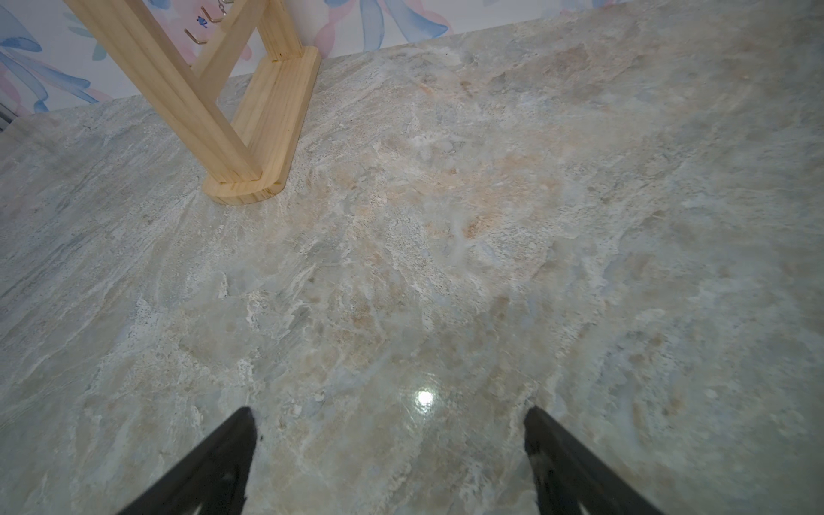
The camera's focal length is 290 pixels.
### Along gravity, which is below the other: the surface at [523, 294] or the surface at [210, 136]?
The surface at [523, 294]

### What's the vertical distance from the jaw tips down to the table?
9.5 cm

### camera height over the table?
20.2 cm

